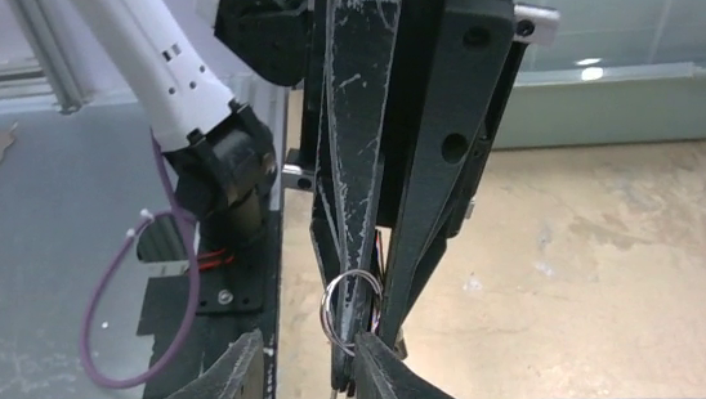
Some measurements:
<question>I want to know how far the point at (652, 137) is from the camera. (Unit: inches) Format: JSON</question>
<answer>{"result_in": 25}</answer>
<question>I want to know how far the point at (593, 357) is from the camera. (Unit: inches) Format: JSON</question>
<answer>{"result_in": 18}</answer>
<question>I want to know how far the point at (591, 146) is from the camera. (Unit: inches) Format: JSON</question>
<answer>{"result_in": 25}</answer>
<question>I want to know how far the point at (549, 153) is from the camera. (Unit: inches) Format: JSON</question>
<answer>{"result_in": 25}</answer>
